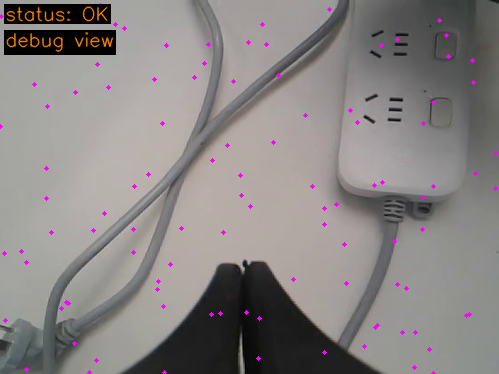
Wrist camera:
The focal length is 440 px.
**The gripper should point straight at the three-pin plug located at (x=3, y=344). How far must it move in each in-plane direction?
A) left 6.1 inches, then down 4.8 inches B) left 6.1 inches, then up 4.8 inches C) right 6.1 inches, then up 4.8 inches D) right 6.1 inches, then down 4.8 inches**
A)

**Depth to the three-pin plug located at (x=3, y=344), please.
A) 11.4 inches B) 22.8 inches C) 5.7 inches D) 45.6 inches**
A)

